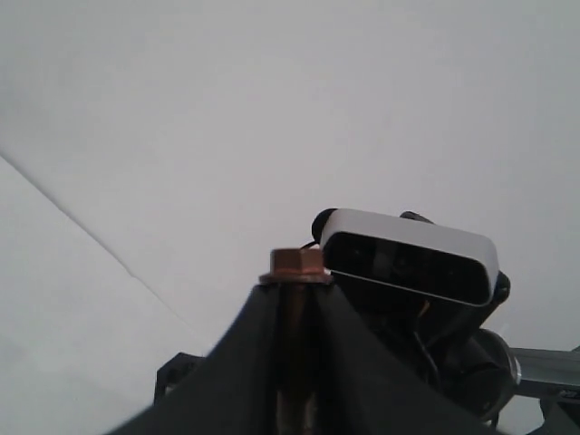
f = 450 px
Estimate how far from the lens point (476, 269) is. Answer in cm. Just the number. 16.9
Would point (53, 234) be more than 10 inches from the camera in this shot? Yes
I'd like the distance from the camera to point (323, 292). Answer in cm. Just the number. 10.9
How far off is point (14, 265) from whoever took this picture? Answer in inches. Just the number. 21.4
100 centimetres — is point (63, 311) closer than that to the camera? Yes
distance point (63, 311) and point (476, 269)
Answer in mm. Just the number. 525
